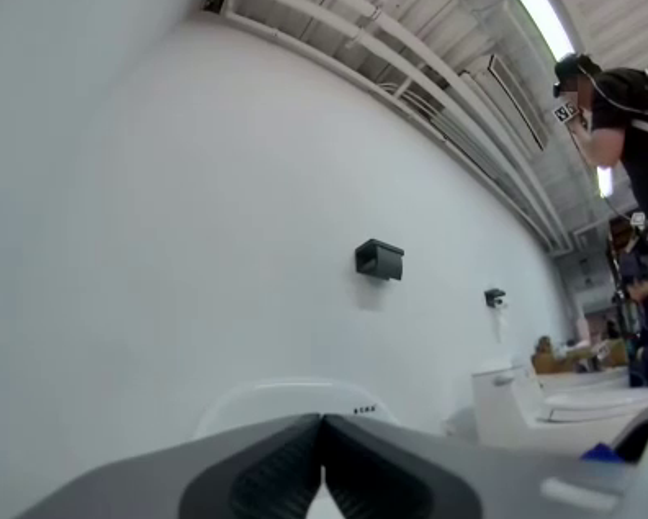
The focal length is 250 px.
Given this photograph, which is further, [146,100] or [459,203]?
[459,203]

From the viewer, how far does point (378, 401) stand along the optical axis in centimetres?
42.6

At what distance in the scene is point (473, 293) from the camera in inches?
55.60

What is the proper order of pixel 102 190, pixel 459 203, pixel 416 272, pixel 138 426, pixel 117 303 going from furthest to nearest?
1. pixel 459 203
2. pixel 416 272
3. pixel 102 190
4. pixel 117 303
5. pixel 138 426

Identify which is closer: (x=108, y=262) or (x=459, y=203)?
(x=108, y=262)

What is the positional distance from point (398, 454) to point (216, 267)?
67.1 cm

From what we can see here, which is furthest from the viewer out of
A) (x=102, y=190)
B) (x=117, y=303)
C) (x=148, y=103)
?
(x=148, y=103)

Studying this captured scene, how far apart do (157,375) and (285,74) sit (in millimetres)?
1529

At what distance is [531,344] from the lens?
5.899ft

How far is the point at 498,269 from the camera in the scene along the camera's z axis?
1791mm

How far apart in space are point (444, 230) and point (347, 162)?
74.7 centimetres

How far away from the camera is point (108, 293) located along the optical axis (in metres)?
0.471

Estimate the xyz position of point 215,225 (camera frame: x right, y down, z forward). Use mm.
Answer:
(-319, -107, 693)

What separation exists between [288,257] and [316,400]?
0.488m

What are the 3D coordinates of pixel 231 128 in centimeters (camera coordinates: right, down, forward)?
(-34.8, -51.3, 87.7)

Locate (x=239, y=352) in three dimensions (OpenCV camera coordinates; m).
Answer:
(-0.220, 0.241, 0.590)

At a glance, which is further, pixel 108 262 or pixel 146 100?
pixel 146 100

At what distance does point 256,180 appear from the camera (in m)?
0.838

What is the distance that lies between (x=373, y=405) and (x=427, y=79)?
220.5cm

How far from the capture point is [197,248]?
25.10 inches

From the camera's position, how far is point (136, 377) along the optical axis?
0.437 meters

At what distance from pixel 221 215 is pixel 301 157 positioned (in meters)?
0.467

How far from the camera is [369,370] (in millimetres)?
784
